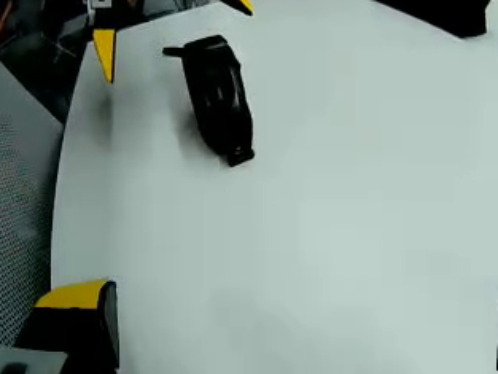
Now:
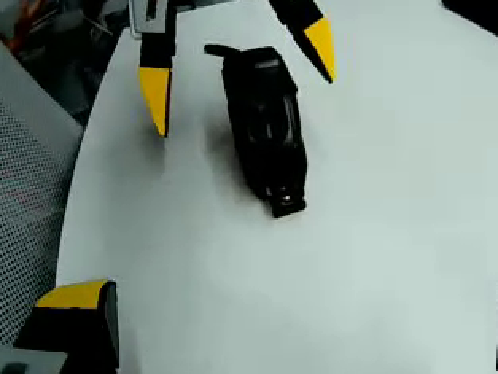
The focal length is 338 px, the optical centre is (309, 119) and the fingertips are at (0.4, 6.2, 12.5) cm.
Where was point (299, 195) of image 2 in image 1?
[249, 148]
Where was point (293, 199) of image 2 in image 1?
[243, 149]
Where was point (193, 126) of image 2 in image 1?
[162, 115]
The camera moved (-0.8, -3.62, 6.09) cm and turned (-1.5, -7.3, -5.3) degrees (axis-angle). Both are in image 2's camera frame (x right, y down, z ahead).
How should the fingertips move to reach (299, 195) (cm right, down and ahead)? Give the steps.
Match in image 1: (249, 148)
Lens distortion: small
With the camera's turn undone = (249, 148) rotated by (1.5, 7.3, 5.3) degrees = (291, 135)
Disparity in y = 135 - 195 = -60 px
Pixels from centre = 135 - 119 = 16 px
Depth = (focal length × move down - pixels from centre × move ahead) / disparity = (338 × (-3.62) - 16 × 6.09) / (-60) = (-1223.56 - 97.44) / (-60) = -1321 / (-60) = 22.0 cm
Right of the camera ≈ -0.7 cm
Down from the camera ≈ 5.1 cm
Offset = (right, down, depth) - fingertips = (-0.7, 5.1, 22.0) - (0.4, 6.2, 12.5) = (-1.1, -1.1, 9.5) cm
Between the fingers? no
